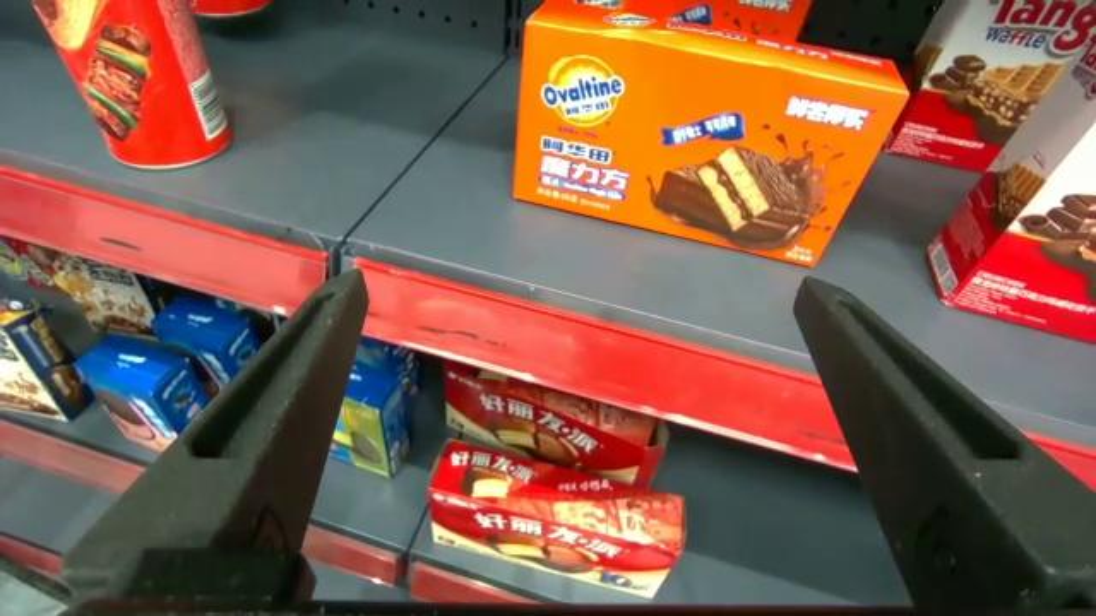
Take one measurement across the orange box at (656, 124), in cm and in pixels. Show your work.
Real size ≈ 17.7 cm
Endpoints: (521, 97), (869, 167)
Size in pixels = √((869 - 521)² + (167 - 97)²) = 355 px
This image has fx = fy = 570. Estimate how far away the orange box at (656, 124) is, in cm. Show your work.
Distance from the camera = focal length · real size / size in pixels = 570 · 17.7 / 355 = 28.4 cm
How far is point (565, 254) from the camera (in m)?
0.309
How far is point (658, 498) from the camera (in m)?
0.548
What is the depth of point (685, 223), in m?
0.322
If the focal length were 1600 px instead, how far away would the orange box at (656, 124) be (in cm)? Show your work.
Distance from the camera = focal length · real size / size in pixels = 1600 · 17.7 / 355 = 79.8 cm
